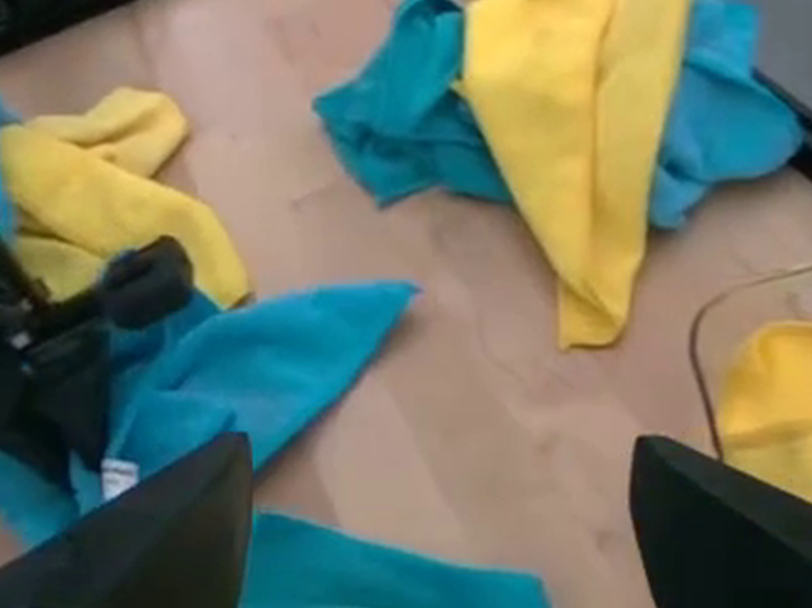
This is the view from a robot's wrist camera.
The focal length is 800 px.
Input: Measured from the gripper's fingertips, which is closer: the yellow towel @ x=79, y=160 or the blue towel @ x=396, y=116?
Output: The blue towel.
Input: Please say whether the yellow cloth @ x=575, y=33 appears left or right of the blue towel @ x=396, y=116 in the photo.
Output: Right.
Input: Which way does the yellow cloth @ x=575, y=33 have to go in the picture to reach the yellow towel @ x=79, y=160? Up or down?
Output: Down.
Input: Looking at this image, if the gripper moves 66 centimetres forward, will the fingertips travel beyond the yellow cloth @ x=575, y=33? True or false?
Output: True.
